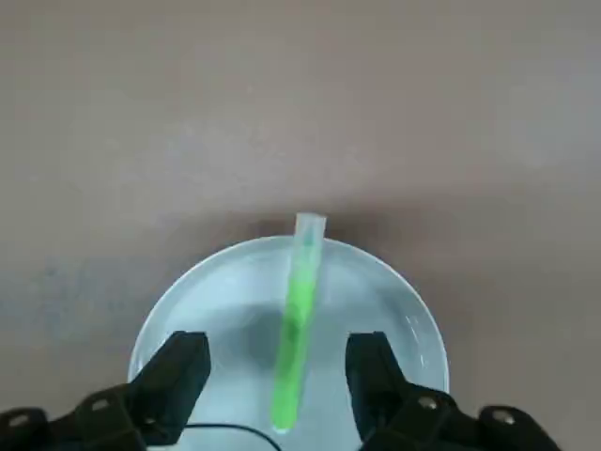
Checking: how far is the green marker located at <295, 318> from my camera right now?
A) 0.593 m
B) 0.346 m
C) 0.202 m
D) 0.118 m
C)
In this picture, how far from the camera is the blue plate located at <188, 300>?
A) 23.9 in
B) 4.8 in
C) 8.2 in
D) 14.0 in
C)
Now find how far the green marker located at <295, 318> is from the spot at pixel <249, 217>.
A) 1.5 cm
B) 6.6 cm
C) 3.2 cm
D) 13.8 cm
B)
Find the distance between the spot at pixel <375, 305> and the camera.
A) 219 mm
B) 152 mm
A)
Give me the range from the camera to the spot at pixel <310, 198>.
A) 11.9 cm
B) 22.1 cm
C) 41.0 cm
B)
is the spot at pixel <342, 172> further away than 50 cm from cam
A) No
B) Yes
A)
